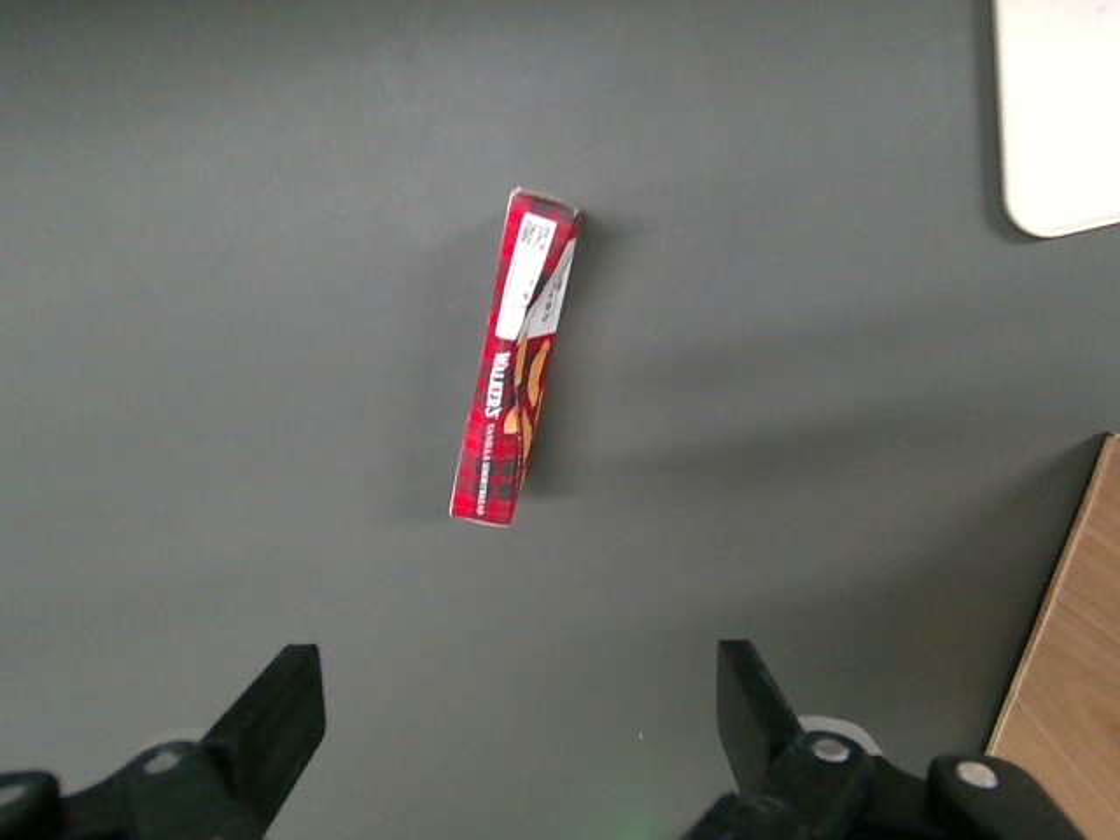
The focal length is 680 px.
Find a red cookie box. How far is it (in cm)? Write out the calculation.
Location: (520, 359)
Opposite edges: (483, 524), (547, 198)
Apparent size = √((547 − 483)² + (524 − 198)²) = 332 px
Physical size ≈ 21.0 cm
Distance = focal length × physical size / apparent size = 680 × 21.0 / 332 = 43.0 cm
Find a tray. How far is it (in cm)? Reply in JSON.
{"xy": [1059, 105], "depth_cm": 44.7}
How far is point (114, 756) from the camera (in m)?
0.654
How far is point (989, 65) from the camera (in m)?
0.447
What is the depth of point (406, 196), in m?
0.490
